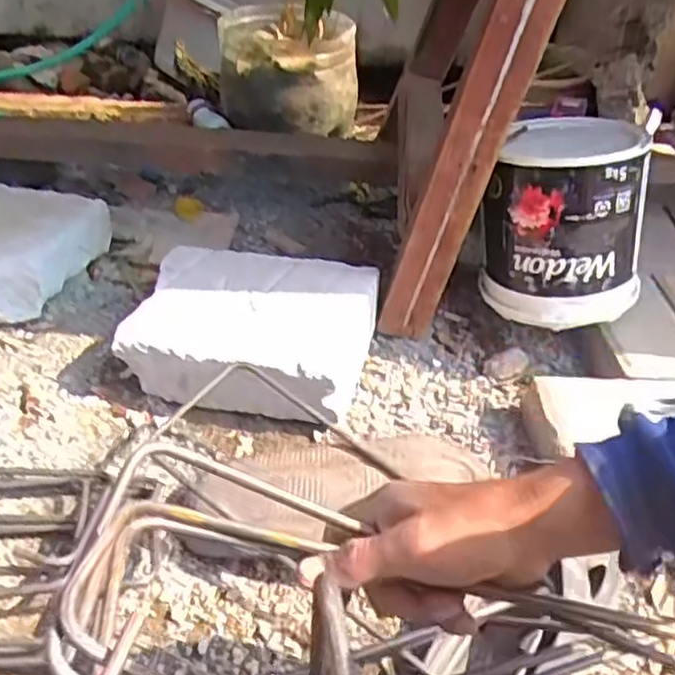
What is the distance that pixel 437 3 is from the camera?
898 mm

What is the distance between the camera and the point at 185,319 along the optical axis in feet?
2.457

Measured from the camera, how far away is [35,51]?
1650 mm

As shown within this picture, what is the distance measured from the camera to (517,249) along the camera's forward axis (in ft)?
2.529

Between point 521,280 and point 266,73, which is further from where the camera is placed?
point 266,73

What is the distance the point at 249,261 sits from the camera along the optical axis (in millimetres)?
823

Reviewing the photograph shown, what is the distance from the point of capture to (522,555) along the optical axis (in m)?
0.366

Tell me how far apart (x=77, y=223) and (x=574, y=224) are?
0.561 meters

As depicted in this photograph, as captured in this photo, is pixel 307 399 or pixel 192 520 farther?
pixel 307 399

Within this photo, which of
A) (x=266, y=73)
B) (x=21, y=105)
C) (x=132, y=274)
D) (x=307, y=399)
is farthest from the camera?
(x=21, y=105)

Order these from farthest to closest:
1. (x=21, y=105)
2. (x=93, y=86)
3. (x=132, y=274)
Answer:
(x=93, y=86) → (x=21, y=105) → (x=132, y=274)

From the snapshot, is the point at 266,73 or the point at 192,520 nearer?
the point at 192,520

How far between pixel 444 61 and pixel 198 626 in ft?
2.745

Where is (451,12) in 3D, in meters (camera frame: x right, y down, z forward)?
(0.140, -0.400, 0.904)

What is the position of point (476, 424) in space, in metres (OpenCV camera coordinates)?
(0.145, 0.091, 0.771)

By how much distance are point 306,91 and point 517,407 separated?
24.43 inches

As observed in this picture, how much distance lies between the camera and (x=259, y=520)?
0.618 meters

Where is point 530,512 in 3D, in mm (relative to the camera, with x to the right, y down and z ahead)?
(94, 85, 358)

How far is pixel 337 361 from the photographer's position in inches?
31.35

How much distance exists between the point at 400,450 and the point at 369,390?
0.509 feet

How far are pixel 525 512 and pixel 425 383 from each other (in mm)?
457

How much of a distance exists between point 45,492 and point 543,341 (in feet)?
1.853

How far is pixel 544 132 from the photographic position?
2.700 ft
